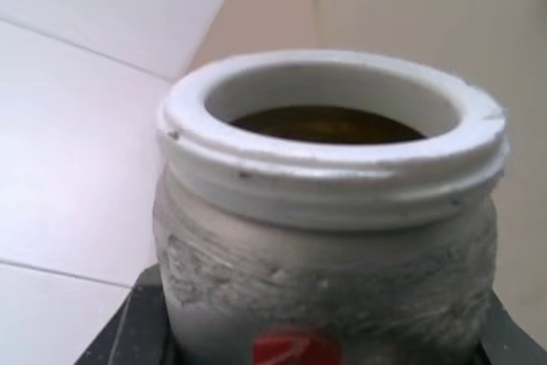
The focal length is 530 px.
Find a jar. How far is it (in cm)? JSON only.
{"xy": [329, 269], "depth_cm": 5.5}
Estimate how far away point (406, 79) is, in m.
0.067
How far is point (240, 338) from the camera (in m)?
0.061
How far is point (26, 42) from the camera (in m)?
0.820
